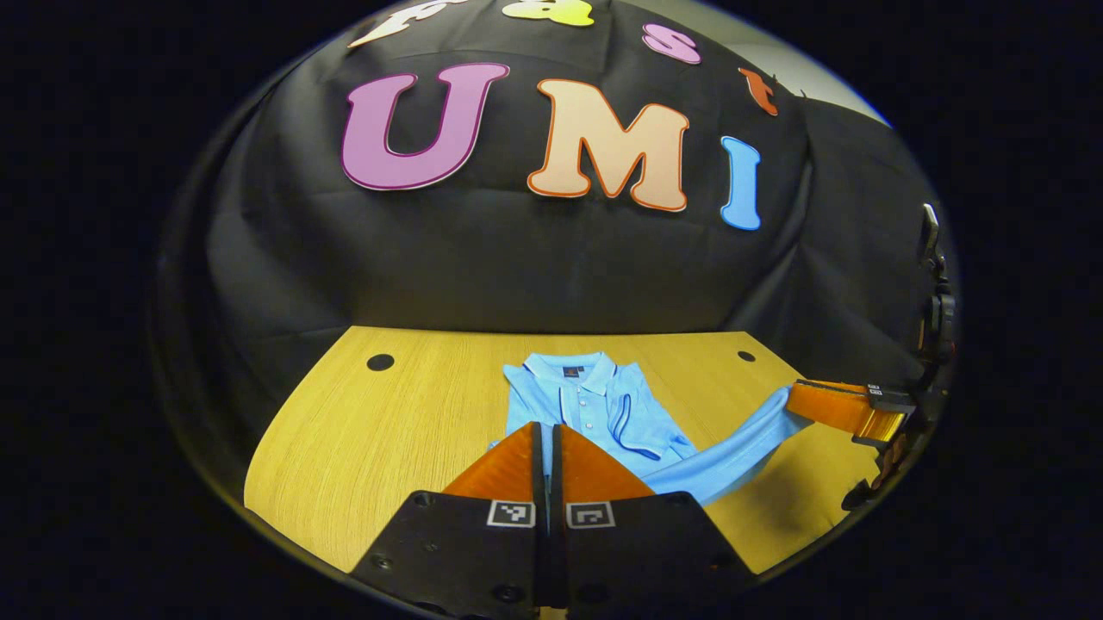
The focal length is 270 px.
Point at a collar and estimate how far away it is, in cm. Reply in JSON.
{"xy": [545, 364], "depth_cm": 48.8}
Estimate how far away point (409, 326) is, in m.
0.54
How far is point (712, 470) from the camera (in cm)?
16.3
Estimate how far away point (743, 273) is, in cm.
59.4
